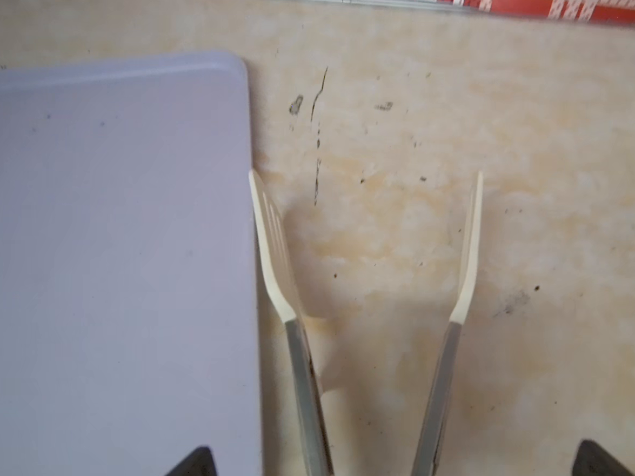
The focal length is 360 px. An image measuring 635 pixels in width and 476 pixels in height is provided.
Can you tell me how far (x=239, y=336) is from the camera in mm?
225

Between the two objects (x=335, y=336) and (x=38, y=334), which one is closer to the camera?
(x=335, y=336)

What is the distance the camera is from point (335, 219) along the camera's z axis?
263 mm

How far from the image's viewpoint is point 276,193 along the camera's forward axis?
0.28m

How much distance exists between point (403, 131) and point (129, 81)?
0.24 meters

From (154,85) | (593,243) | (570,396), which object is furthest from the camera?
(154,85)

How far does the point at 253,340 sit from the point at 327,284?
0.06 meters

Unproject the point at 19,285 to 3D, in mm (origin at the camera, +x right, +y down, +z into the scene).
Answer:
(-179, 29, 265)

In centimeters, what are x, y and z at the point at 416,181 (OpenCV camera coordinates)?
(7.7, -4.0, 27.1)

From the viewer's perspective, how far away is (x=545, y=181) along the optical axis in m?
0.26

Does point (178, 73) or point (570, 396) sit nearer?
point (570, 396)

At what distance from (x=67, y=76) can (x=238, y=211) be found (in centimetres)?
20.9

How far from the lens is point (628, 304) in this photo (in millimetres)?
201

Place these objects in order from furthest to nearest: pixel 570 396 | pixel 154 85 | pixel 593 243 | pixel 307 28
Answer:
pixel 307 28 → pixel 154 85 → pixel 593 243 → pixel 570 396

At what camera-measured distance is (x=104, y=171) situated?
30.4cm

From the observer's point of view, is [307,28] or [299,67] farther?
[307,28]

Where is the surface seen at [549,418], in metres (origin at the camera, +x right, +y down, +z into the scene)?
(0.130, 0.095, 0.178)

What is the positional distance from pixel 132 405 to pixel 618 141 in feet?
1.27

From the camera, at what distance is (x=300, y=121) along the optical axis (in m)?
0.32

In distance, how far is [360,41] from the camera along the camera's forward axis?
1.193 feet

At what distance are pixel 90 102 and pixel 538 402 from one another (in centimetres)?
39.3

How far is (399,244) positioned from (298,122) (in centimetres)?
13.5

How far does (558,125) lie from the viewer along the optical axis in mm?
282
